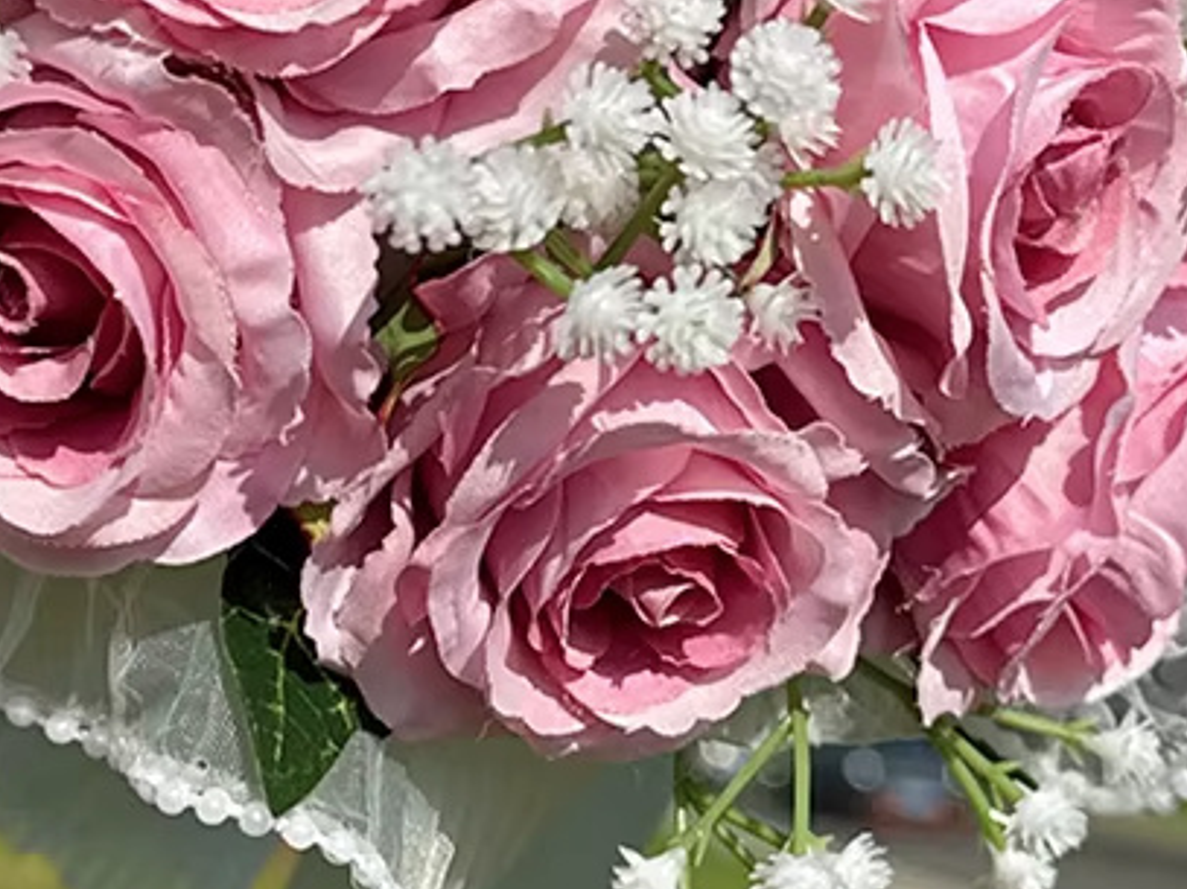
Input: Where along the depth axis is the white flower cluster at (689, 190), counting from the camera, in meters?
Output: 0.415 m
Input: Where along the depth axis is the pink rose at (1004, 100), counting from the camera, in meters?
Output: 0.428 m
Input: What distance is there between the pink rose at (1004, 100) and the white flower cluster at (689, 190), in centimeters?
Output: 3.9 cm
